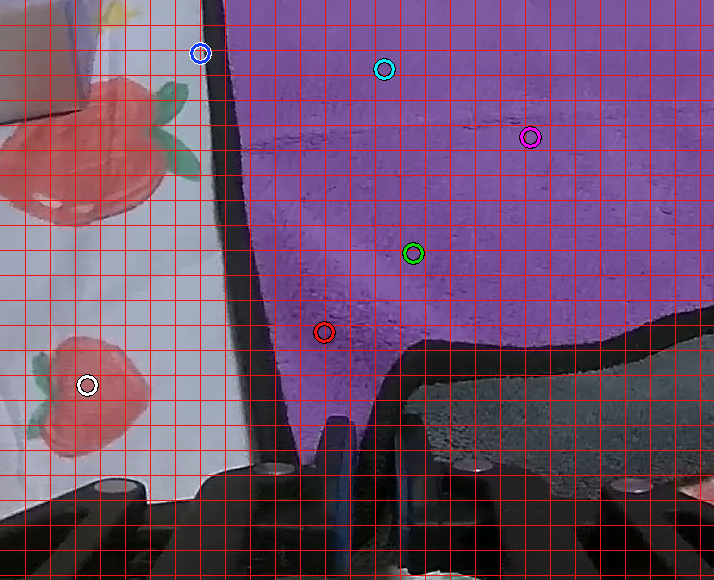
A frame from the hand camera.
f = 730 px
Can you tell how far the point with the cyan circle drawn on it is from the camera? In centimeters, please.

28.1 cm

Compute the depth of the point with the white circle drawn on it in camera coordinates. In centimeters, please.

19.5 cm

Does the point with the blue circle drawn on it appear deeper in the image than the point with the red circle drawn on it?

yes

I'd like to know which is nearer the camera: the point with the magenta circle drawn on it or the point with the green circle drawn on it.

the point with the green circle drawn on it

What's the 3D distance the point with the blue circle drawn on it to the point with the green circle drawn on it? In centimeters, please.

13.7 cm

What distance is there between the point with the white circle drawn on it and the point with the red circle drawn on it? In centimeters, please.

6.9 cm

